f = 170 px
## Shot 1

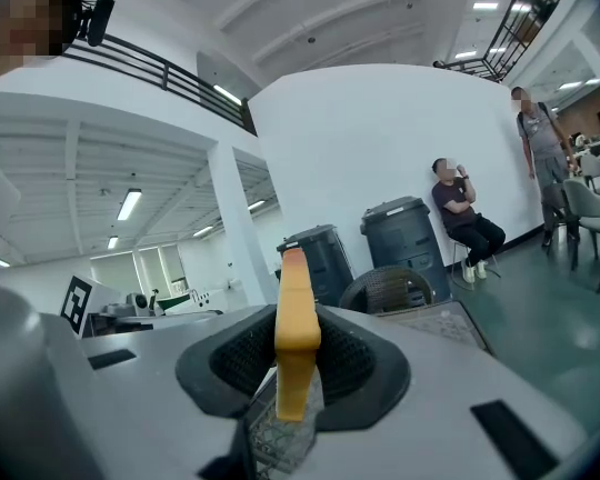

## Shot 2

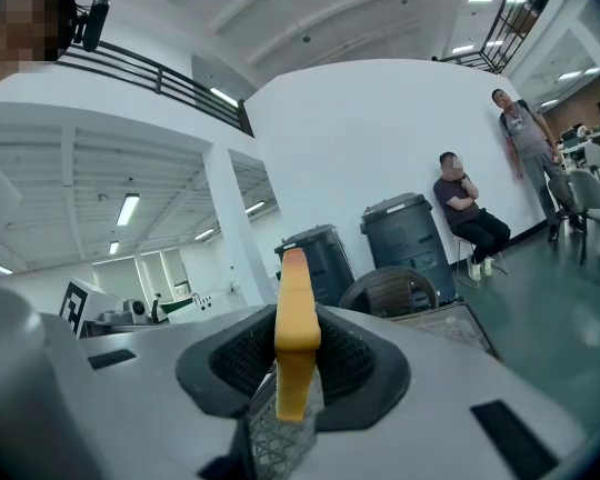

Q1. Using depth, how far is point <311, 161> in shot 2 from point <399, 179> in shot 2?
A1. 3.7ft

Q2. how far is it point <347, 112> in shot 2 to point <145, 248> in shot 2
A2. 22.1ft

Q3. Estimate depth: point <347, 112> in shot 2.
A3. 5.9ft

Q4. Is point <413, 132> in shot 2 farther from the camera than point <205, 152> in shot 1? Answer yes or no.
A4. no

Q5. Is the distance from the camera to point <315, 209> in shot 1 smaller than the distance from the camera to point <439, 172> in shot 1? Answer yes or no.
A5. no

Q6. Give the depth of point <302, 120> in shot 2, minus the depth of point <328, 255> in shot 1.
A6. 1.8ft

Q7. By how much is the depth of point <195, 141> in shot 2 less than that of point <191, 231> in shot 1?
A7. 12.5ft

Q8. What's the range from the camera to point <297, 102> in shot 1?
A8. 6.8ft

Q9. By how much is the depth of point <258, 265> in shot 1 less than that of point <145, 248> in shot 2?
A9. 9.0ft

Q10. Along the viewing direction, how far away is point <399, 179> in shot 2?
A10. 5.6ft

